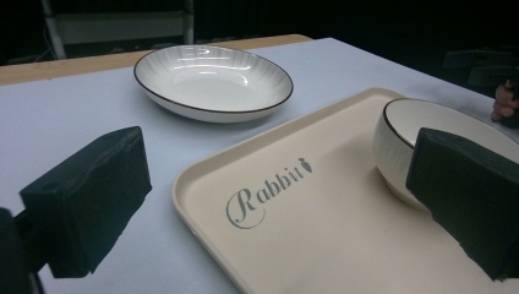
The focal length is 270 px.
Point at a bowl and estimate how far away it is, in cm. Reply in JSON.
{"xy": [397, 141], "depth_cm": 19.4}
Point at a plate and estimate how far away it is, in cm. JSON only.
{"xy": [211, 79], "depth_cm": 35.6}
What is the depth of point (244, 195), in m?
0.21
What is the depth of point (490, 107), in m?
0.46
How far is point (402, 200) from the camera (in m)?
0.23
